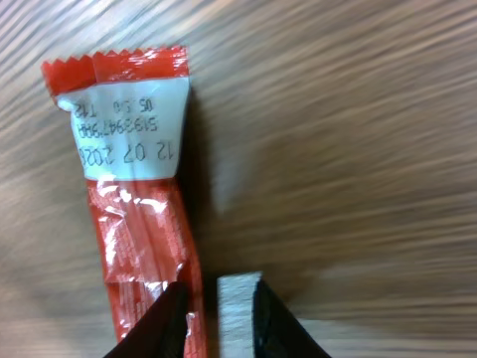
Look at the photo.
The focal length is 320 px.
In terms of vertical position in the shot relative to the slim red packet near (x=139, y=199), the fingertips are further down.
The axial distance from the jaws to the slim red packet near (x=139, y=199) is 0.6 centimetres.
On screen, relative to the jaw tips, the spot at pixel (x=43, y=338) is lower.
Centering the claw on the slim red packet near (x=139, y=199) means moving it 2.2 centimetres to the left and 2.9 centimetres up.
